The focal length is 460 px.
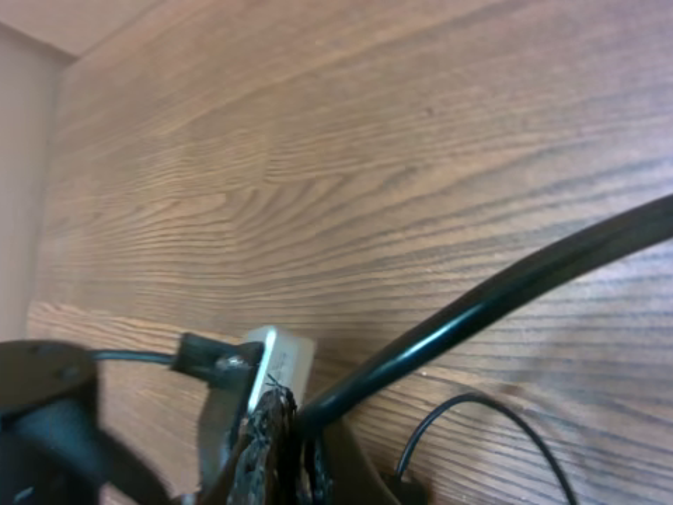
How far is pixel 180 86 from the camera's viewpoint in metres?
0.476

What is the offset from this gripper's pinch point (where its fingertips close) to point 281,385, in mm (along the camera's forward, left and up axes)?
(111, 20, -26)

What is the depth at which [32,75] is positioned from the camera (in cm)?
72.4

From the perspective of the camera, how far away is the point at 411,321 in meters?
0.272

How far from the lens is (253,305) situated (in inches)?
14.12

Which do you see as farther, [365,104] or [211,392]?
[365,104]

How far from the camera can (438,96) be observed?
0.281 meters

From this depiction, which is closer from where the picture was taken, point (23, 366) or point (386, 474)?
point (23, 366)

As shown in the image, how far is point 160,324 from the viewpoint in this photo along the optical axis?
437 millimetres

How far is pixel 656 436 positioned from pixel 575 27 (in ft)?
0.647

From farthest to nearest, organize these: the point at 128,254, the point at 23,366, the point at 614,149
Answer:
the point at 128,254 > the point at 614,149 > the point at 23,366

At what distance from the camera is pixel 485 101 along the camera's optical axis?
0.262 metres

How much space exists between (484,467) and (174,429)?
0.923 ft

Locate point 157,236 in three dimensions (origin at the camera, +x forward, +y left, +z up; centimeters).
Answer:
(46.3, 18.6, 1.7)

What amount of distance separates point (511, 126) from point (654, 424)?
15.5 cm

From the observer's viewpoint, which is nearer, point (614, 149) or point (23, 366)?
point (23, 366)

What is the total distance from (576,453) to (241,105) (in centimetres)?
35.2

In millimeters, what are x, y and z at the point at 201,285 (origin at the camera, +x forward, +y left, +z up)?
(404, 122, -30)

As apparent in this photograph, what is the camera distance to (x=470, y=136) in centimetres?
26.5

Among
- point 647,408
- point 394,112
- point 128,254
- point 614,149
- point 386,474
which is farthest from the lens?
point 128,254

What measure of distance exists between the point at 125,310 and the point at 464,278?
382 millimetres

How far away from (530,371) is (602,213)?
0.082 metres

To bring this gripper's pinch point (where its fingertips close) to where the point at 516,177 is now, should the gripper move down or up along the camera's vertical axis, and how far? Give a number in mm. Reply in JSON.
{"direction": "up", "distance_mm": 74}

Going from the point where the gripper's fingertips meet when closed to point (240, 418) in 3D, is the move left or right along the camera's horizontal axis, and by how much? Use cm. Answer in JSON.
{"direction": "left", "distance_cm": 3.6}

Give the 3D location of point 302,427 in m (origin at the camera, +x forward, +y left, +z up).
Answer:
(0.076, 0.006, -0.029)

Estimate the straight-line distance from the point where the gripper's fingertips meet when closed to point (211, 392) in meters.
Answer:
0.142

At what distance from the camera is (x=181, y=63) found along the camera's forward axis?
0.482m
